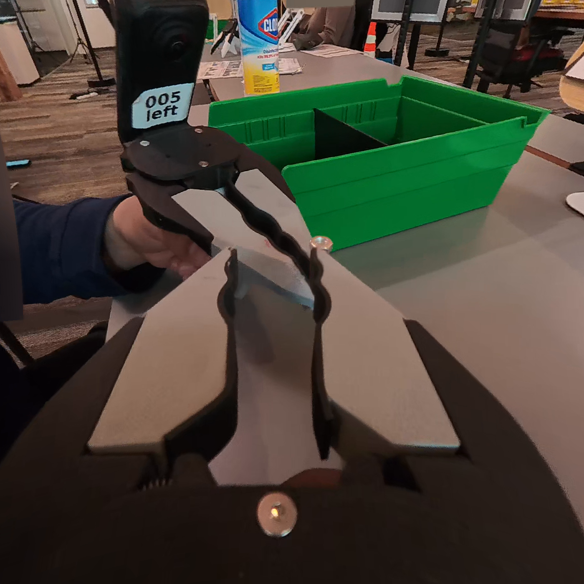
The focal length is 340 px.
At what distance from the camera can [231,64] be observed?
114.4 centimetres

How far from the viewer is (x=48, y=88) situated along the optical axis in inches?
171.14

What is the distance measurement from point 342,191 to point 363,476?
25.2 cm

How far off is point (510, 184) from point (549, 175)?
0.212 feet

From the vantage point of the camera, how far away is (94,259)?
0.916 ft

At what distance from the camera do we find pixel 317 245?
174 mm

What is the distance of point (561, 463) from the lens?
0.194 meters

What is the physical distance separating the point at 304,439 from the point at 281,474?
0.076 feet

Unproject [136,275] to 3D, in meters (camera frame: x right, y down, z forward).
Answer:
(-0.146, -0.016, 0.304)

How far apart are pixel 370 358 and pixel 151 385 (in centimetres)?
5.1

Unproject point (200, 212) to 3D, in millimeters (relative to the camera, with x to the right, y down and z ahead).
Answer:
(-53, -45, 185)

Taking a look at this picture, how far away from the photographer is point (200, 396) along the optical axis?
0.234ft

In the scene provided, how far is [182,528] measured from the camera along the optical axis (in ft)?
0.158

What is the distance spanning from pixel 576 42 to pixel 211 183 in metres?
4.292

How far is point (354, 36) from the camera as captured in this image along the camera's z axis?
1.839m

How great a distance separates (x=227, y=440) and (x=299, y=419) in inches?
5.61

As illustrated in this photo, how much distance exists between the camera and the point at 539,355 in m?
0.247

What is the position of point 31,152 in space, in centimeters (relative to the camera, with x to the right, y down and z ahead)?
(-217.0, -115.7, 263.3)

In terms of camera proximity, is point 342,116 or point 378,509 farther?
point 342,116
